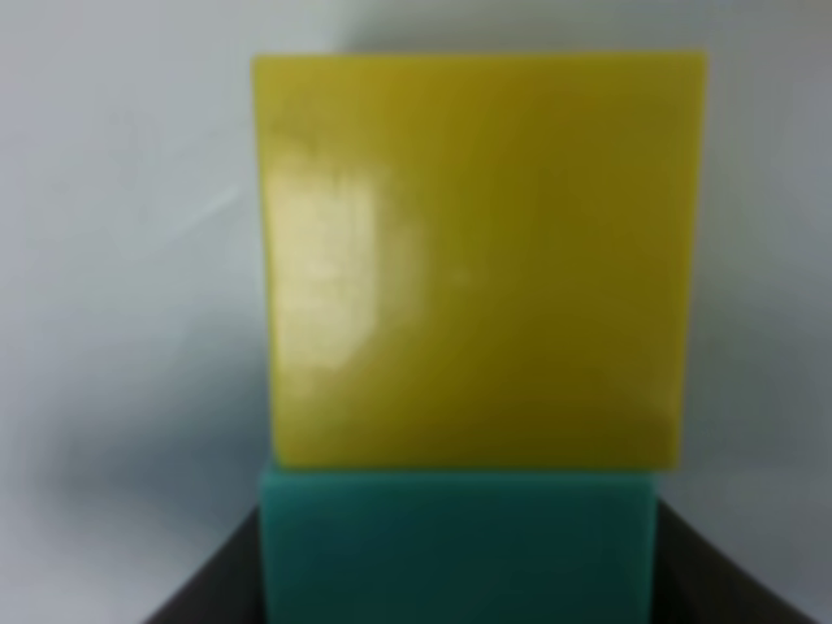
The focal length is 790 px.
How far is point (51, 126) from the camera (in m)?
0.12
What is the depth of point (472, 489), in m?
0.09
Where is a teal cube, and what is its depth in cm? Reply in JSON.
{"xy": [454, 545], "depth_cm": 9.3}
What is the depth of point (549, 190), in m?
0.08
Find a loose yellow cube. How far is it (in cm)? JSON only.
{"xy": [476, 259], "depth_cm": 8.6}
